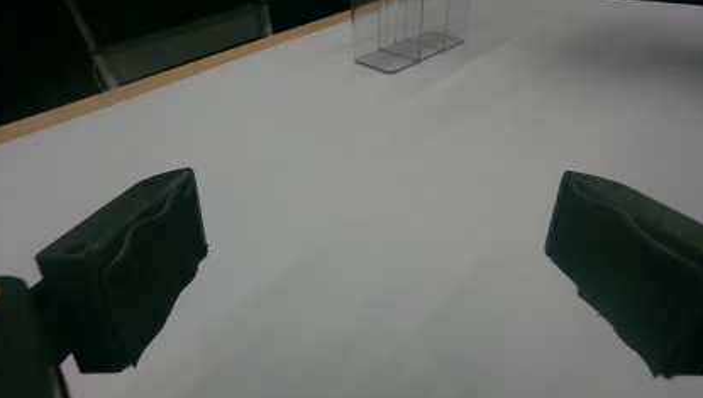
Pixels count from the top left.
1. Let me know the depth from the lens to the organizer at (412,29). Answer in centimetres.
approximately 36.5cm
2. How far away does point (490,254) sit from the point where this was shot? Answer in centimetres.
approximately 19.2cm
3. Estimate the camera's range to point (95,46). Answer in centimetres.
approximately 138.2cm
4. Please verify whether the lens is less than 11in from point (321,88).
no
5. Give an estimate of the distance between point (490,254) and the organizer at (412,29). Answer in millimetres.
approximately 263mm
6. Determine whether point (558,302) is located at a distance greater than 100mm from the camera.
yes
